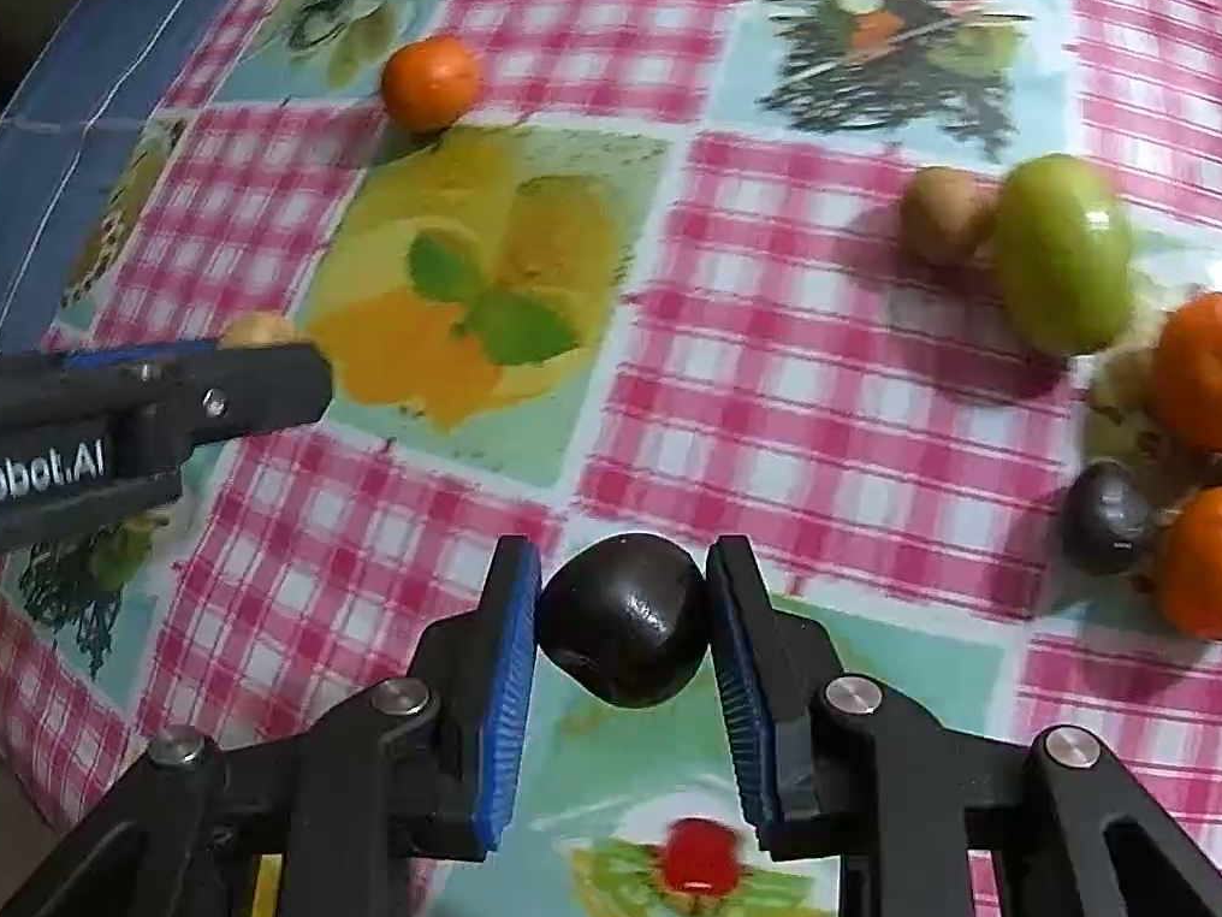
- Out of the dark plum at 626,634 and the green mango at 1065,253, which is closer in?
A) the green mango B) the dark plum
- B) the dark plum
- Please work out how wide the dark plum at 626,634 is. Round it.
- 0.03 meters
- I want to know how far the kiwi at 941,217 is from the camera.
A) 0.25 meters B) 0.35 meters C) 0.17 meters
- C) 0.17 meters
